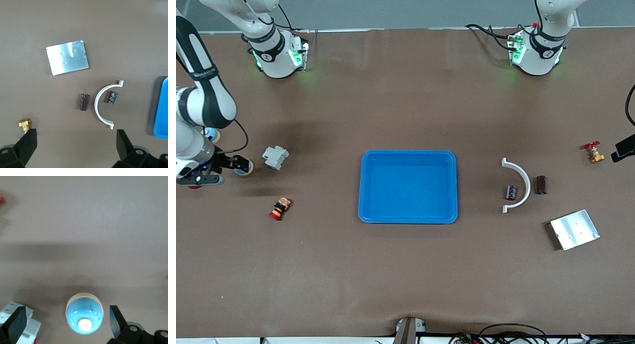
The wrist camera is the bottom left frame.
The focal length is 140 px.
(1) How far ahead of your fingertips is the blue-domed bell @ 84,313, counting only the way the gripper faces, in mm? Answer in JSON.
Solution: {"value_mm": 44}
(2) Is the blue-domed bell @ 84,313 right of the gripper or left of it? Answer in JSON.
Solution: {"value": "right"}
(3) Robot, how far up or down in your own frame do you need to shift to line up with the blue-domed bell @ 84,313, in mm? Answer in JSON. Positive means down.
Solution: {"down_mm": 31}
